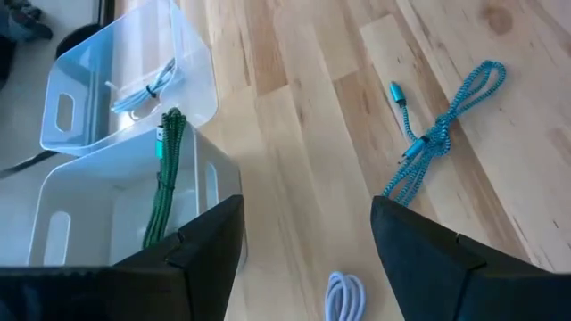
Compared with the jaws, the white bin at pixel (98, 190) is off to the left.
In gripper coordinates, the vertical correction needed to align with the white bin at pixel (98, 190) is 9 cm down.
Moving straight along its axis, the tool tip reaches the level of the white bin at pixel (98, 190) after 20 cm.
